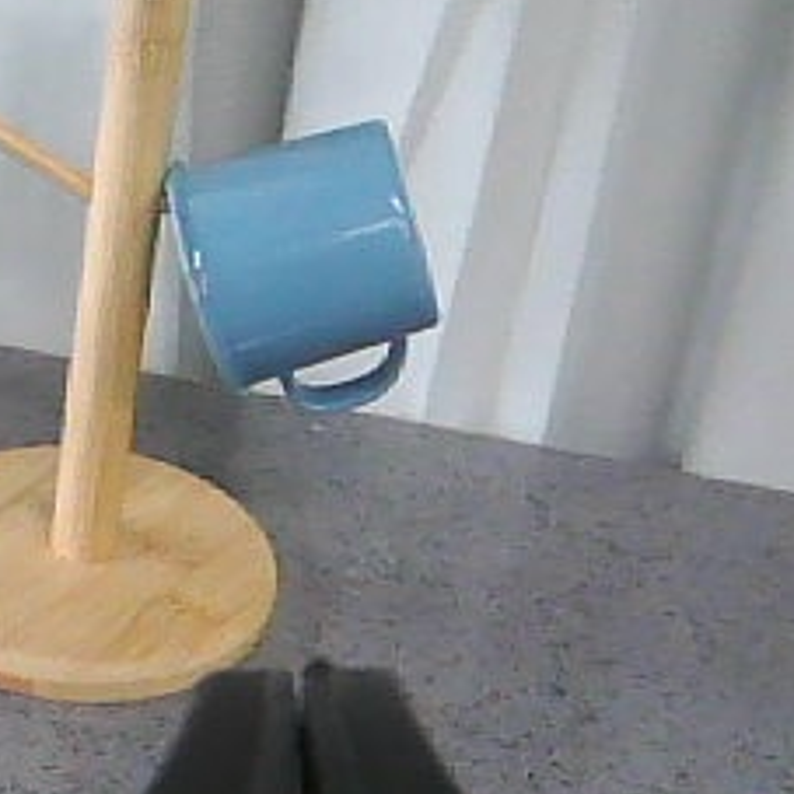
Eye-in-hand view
Panning which way, left or right, would bring the wooden mug tree through the centre of the view before it exits?
Answer:
left
In a NumPy image array indexed as img[row, col] with row 0 at the top, is the row index of the blue mug smaller than that of the wooden mug tree?
Answer:
yes
To push the wooden mug tree off the farther of the photo's left and right edges, which side of it do I poke, left or right?
Answer:
left
